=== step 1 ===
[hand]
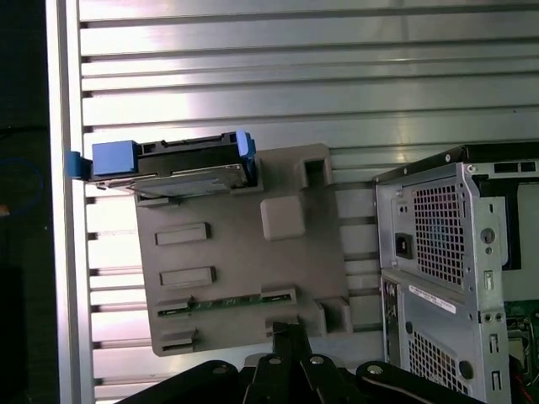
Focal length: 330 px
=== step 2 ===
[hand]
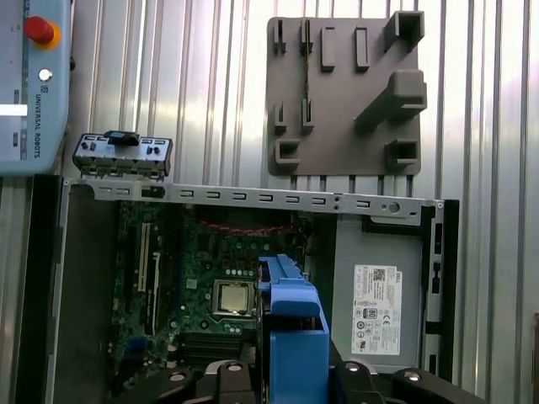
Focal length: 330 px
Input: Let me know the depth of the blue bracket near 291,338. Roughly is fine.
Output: Depth: 5 in.
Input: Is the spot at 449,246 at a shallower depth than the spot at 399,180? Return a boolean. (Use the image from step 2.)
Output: True
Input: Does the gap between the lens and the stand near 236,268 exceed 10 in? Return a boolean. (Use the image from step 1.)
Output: True
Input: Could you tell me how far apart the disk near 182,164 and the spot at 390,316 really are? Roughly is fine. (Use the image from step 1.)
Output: roughly 10 in
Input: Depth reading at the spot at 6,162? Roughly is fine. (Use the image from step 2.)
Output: It's about 16 in away.
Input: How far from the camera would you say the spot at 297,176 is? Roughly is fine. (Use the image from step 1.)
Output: Around 14 in.
